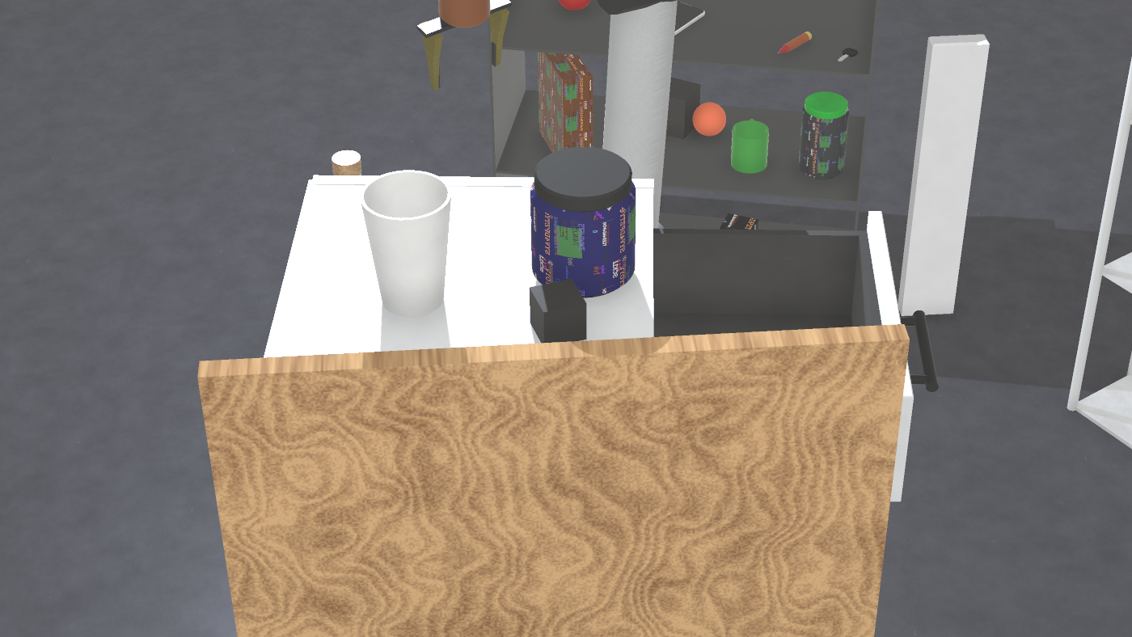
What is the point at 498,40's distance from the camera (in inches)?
100.82

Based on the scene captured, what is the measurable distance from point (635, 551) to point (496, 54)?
110.5cm

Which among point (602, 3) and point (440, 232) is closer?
point (440, 232)

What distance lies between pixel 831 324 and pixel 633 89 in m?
0.362

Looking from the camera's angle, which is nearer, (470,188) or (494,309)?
(494,309)

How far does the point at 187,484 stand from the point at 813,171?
1.314 metres

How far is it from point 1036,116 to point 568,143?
1.301 metres

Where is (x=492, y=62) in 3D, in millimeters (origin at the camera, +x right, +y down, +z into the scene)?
(-96, -336, 2590)

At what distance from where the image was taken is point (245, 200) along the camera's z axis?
425.8cm

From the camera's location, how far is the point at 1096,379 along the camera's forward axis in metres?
3.737

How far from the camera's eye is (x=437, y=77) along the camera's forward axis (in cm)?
254.0

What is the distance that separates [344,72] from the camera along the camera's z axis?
15.428 feet

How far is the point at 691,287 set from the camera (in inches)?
72.66

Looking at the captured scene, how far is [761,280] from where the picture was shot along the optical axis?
6.030ft

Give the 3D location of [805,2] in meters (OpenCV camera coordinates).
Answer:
(0.461, -0.609, 3.790)

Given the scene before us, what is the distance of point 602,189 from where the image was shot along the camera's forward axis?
1613 mm

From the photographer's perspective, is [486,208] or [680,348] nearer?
[680,348]
